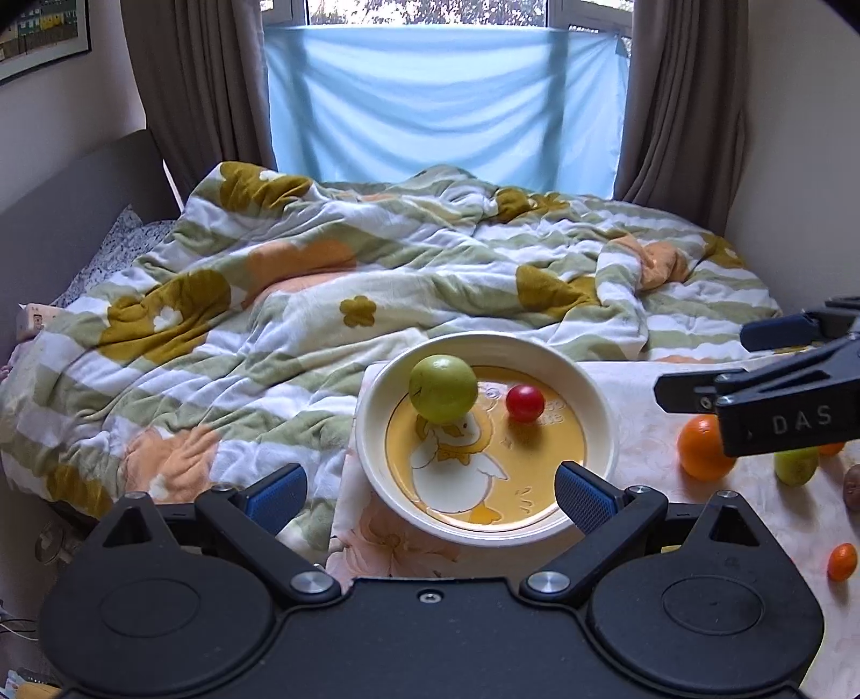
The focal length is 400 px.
A list of the two items meant to run from left to right was accidentally written right to left. Which item heads that mistaken list, the orange fruit at (700, 442) or the small red tomato at (524, 401)? the orange fruit
Sliding the round green apple at (443, 384) straight sideways in the image until it meets the orange fruit at (700, 442), which direction would it travel: right or left? right
